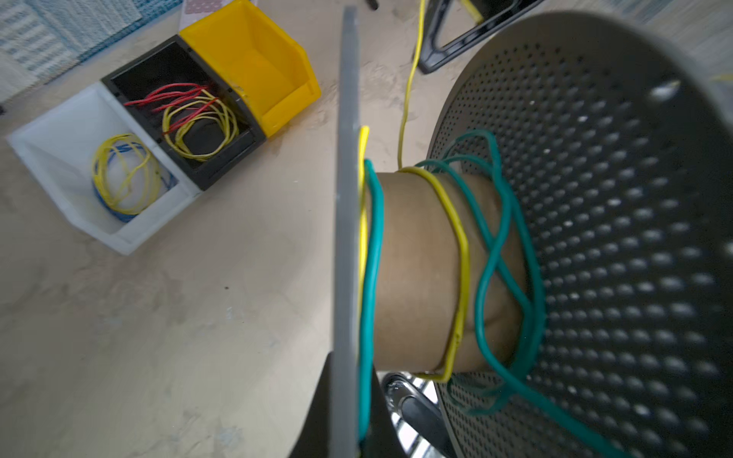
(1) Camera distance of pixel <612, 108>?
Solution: 6.4 centimeters.
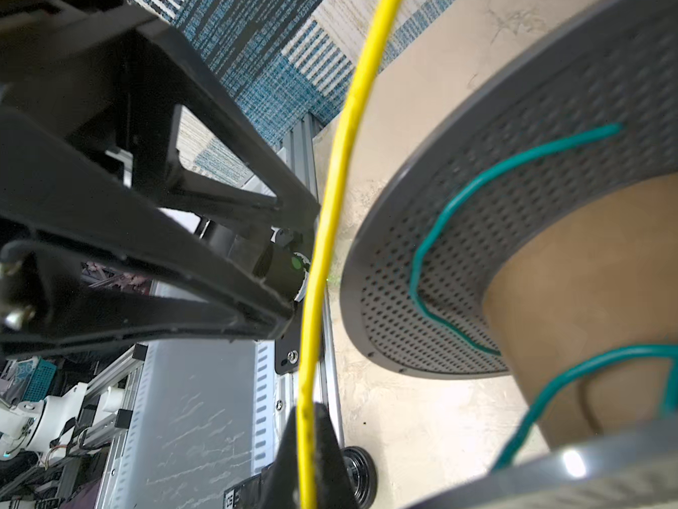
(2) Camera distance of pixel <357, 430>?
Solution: 30.2 centimeters.
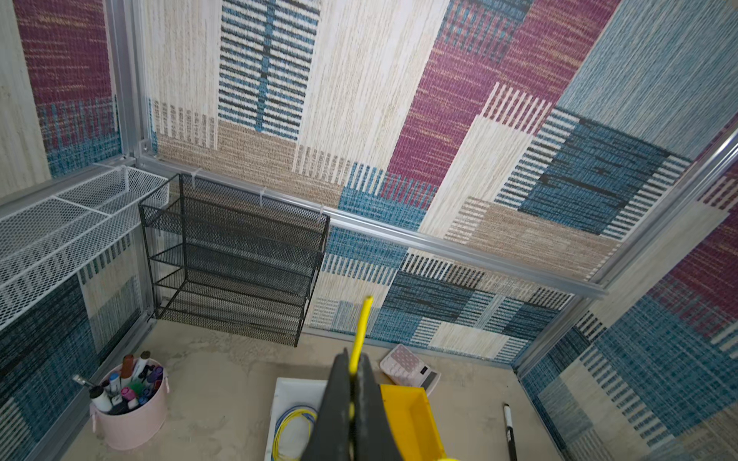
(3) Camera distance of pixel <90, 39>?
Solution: 39.8 centimeters.
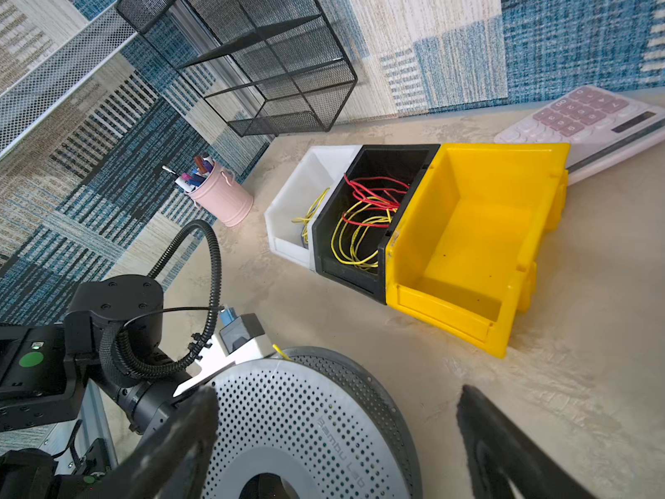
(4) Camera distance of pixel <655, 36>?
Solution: 29.7 centimeters.
